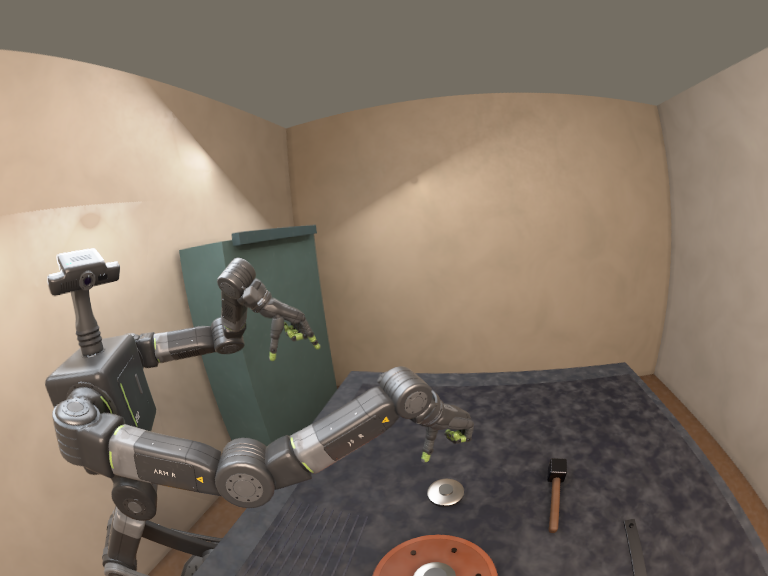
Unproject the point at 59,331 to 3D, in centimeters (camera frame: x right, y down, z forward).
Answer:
(-123.8, 16.6, 66.2)

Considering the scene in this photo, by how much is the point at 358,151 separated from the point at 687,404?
3.36 m

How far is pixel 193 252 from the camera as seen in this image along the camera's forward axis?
1267mm

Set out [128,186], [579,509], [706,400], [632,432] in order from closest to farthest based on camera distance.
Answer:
[579,509] < [632,432] < [128,186] < [706,400]

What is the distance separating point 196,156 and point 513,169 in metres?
2.11

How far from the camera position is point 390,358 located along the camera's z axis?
8.337 ft

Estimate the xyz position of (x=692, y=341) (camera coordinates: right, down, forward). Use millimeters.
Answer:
(2366, 410, 1422)

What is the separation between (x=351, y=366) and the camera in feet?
8.72

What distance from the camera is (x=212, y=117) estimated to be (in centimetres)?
146.8

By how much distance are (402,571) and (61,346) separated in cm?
133.8

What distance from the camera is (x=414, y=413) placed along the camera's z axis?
456 millimetres

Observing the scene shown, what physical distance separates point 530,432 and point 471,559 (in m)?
0.47

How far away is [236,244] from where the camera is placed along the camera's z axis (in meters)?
1.27

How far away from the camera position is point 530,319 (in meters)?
2.17

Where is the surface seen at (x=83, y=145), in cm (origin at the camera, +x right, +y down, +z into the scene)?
(-125.8, -59.6, 70.7)

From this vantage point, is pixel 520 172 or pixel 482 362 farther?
pixel 482 362

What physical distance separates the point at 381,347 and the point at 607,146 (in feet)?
8.24

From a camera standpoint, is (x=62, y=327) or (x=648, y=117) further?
(x=648, y=117)

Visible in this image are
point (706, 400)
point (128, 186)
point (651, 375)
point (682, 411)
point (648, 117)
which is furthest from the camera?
point (651, 375)

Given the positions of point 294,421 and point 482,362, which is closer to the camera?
point 294,421

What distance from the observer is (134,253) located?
41.39 inches

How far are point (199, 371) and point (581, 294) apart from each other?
267.4 centimetres

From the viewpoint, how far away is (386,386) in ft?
1.56
